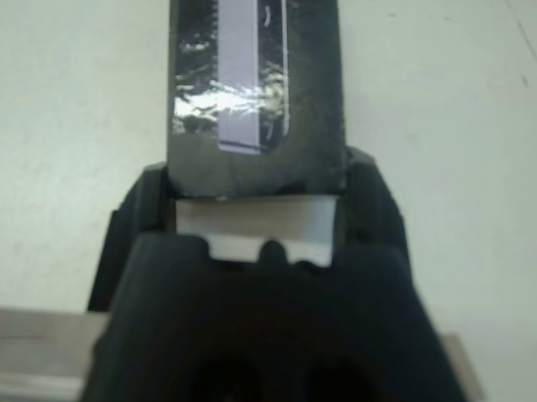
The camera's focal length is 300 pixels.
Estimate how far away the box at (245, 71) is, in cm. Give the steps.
Actual size ≈ 5.5 cm
Opposite edges: (170, 71), (340, 71)
Size in the image = 340 - 170 = 170 px
Depth = focal length × actual size / size in the image = 300 × 5.5 / 170 = 9.7 cm
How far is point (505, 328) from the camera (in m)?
0.121
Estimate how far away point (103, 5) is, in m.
0.147
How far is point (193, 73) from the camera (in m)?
0.097
